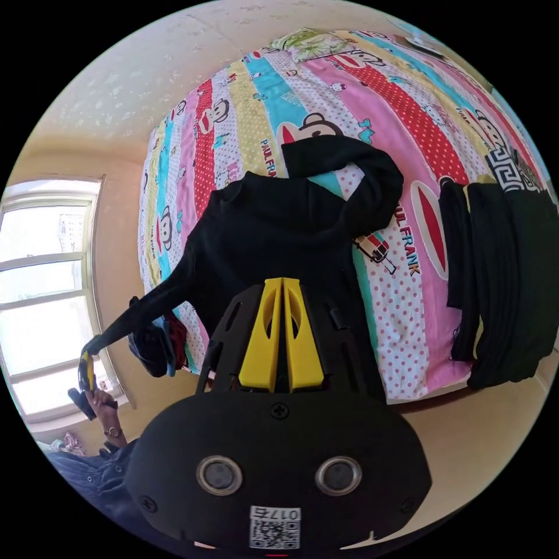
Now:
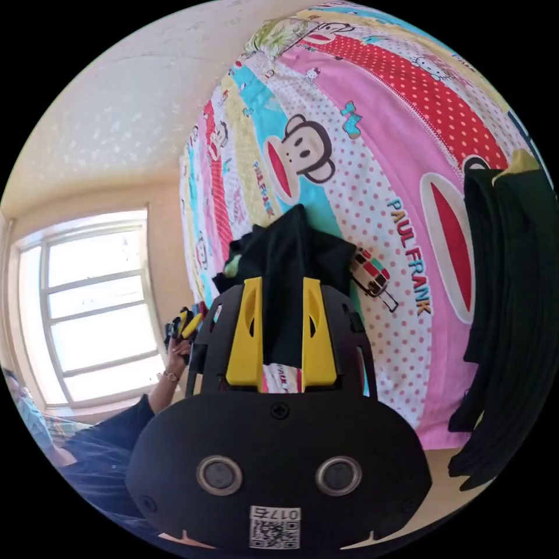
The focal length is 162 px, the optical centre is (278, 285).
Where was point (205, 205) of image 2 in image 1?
[180, 177]
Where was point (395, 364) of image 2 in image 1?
[398, 318]
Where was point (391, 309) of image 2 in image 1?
[391, 272]
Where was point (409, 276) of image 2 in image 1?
[402, 247]
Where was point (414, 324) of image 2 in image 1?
[408, 282]
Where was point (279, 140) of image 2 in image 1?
[296, 127]
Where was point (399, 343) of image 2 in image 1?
[399, 299]
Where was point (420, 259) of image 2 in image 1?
[410, 235]
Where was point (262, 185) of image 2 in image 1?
[269, 161]
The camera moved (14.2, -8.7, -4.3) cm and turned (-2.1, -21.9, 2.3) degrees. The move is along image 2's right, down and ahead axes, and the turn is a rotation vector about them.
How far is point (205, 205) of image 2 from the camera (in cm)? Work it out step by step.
Same point in image 1: (180, 177)
Lens distortion: too large to triangulate
Depth ≈ 69.8 cm
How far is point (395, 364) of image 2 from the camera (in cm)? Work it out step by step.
Same point in image 1: (398, 318)
Lens distortion: too large to triangulate
Depth ≈ 22.0 cm
